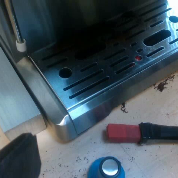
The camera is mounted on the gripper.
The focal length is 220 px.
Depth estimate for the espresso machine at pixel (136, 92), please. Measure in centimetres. 35.2 cm
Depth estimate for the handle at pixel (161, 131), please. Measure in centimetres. 31.6 cm
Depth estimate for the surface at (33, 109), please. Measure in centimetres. 29.9 cm
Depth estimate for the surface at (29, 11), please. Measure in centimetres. 29.8 cm
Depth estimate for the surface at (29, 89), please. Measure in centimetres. 32.0 cm
